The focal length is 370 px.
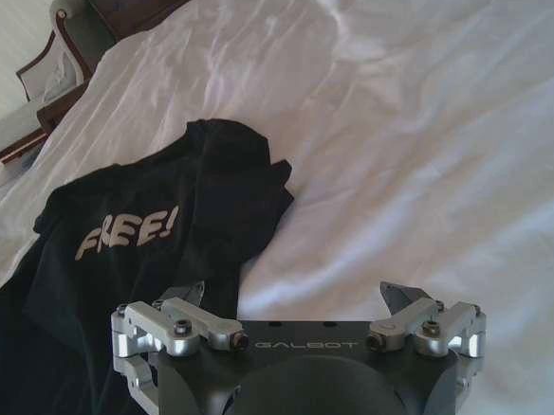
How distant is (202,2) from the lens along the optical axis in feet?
4.323

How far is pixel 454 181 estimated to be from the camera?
306 millimetres

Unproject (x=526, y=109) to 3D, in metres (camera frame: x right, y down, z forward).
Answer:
(0.213, -0.084, 0.312)

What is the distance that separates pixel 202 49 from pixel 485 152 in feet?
2.581

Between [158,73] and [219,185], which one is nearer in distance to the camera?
[219,185]

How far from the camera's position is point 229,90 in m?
0.649

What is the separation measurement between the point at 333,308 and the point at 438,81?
27.4 centimetres

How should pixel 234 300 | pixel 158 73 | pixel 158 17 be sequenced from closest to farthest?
pixel 234 300
pixel 158 73
pixel 158 17

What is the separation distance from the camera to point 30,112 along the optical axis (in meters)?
2.940

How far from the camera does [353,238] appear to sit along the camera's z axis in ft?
1.054

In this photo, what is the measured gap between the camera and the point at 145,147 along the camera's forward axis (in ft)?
2.240

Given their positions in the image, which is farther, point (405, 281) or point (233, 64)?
point (233, 64)

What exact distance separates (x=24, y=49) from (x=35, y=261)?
3.571 meters

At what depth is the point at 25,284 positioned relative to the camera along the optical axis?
491mm

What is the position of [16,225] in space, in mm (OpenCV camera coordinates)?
(-500, 35, 702)

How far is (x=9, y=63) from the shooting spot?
3256 millimetres

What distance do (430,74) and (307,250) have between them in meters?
0.249

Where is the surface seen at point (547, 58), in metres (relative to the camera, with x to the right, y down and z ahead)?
(0.248, -0.137, 0.336)

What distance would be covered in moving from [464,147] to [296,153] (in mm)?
185

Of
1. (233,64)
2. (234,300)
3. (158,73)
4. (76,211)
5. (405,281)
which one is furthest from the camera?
(158,73)

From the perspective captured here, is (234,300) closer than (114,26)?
Yes

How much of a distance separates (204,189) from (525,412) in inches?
13.21

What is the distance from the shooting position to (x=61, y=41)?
8.362 feet
